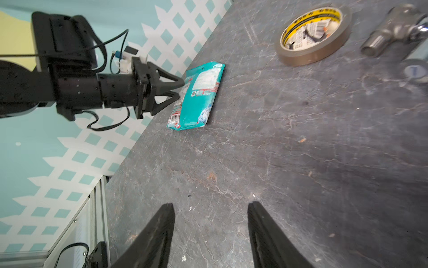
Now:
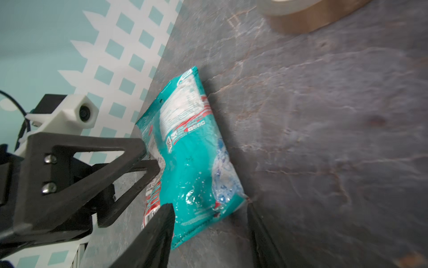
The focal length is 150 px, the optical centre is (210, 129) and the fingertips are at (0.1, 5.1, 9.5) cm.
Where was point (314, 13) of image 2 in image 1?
[298, 59]
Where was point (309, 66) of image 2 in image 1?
[290, 80]
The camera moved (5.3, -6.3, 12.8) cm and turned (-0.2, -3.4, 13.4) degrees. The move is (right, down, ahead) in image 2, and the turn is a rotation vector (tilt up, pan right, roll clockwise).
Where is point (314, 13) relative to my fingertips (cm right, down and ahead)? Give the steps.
In image 1: (298, 59)
Lens distortion: small
Without the rotation = (298, 59) rotated by (0.2, 3.4, -13.4) degrees = (291, 36)
Shift in x = 291 - 314 = -23 px
Pixels from centre = 291 - 210 = 81 px
Depth = (focal length * move right - pixels from centre * move ahead) / shift = (150 * 5.3 - 81 * 12.8) / (-23) = (795 - 1036.8) / (-23) = -241.8 / (-23) = 10.5 cm
Right of the camera: about 7.3 cm
Down from the camera: about -7.6 cm
Offset = (right, down, depth) - fingertips = (7.3, -7.6, 10.5) - (0.1, 5.1, 9.5) = (7.2, -12.7, 1.0) cm
Between the fingers? no
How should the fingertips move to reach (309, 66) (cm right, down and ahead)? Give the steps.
In image 1: (290, 80)
Lens distortion: small
Without the rotation = (290, 80) rotated by (0.2, 3.4, -13.4) degrees = (288, 59)
Shift in x = 288 - 309 = -21 px
Pixels from centre = 288 - 210 = 78 px
Depth = (focal length * move right - pixels from centre * move ahead) / shift = (150 * 5.3 - 78 * 12.8) / (-21) = (795 - 998.4) / (-21) = -203.4 / (-21) = 9.7 cm
Right of the camera: about 6.4 cm
Down from the camera: about -3.8 cm
Offset = (right, down, depth) - fingertips = (6.4, -3.8, 9.7) - (0.1, 5.1, 9.5) = (6.3, -8.9, 0.2) cm
Between the fingers? no
